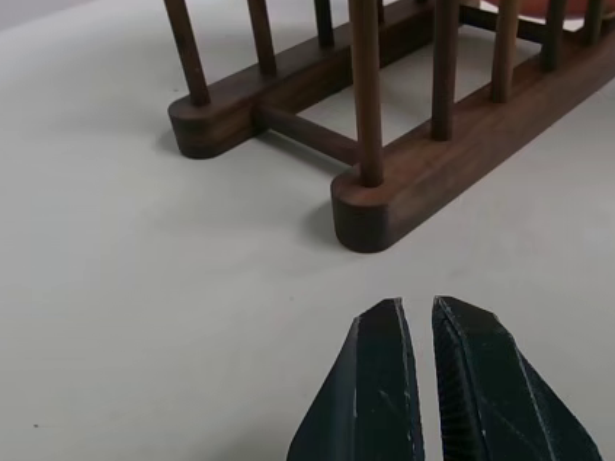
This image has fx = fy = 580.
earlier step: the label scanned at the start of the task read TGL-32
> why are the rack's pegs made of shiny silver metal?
they aren't, they look like brown wood.
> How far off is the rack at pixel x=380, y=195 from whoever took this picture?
18.0 centimeters.
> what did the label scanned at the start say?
it said TGL-32
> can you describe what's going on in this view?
a dark wooden rack with upright pegs sits on a plain white surface, with part of something reddish or pink showing behind it at the top right. the tips of a dark gripper poke in from the bottom. the rest of the surface looks mostly empty.
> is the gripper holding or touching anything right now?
no, there's nothing between its fingers and it isn't touching anything.
